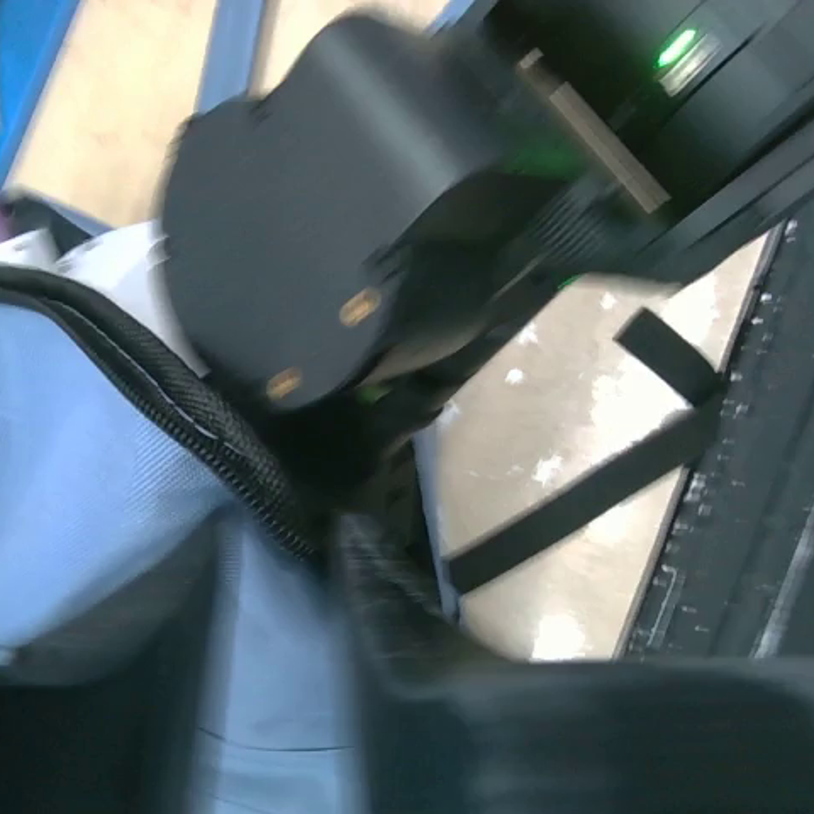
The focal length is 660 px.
Operator: Find the depth of the black webbing strap at <685, 436>. Report lengths in centimeters. Format: JSON
Robot: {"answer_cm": 38.2}
Operator: Need the left-right offset of the black webbing strap at <685, 436> wrt the fingertips. Report lengths in centimeters. Format: JSON Count right as positive.
Robot: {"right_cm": 22.3}
